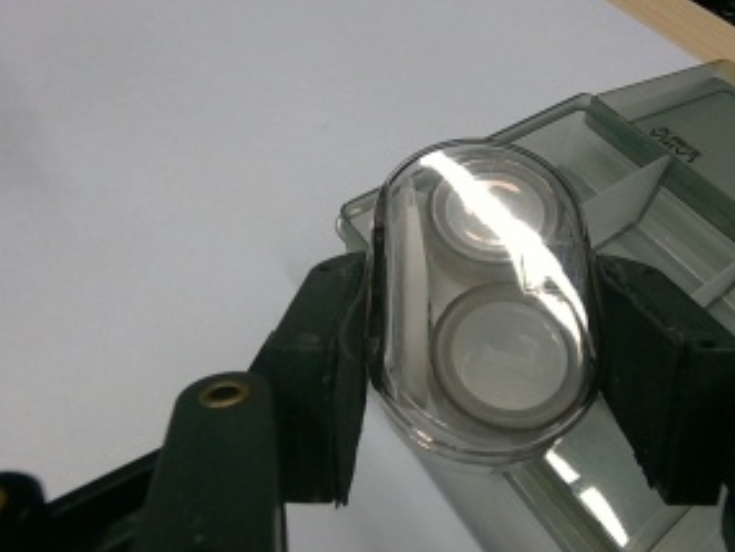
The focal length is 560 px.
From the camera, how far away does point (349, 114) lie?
0.951ft

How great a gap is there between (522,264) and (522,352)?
13mm

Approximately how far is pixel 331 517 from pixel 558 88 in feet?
0.82

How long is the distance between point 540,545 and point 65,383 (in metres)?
0.17

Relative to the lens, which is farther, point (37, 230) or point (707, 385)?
point (37, 230)

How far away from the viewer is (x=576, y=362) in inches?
3.02

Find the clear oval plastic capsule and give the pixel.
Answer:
(483,305)

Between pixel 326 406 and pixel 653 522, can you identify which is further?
pixel 653 522

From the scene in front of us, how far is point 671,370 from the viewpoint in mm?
67

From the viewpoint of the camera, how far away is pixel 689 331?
0.07 meters

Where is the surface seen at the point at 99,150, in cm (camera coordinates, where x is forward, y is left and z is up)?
(27.5, 12.3, 5.8)

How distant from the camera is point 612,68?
31.4cm

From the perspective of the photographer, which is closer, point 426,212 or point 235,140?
point 426,212

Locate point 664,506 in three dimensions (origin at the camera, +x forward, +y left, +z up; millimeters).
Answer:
(173, -97, -76)

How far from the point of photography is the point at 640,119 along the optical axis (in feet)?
0.86

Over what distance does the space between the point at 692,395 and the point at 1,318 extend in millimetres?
235

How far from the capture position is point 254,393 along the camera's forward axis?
69mm

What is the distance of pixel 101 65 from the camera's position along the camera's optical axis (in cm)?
31.3
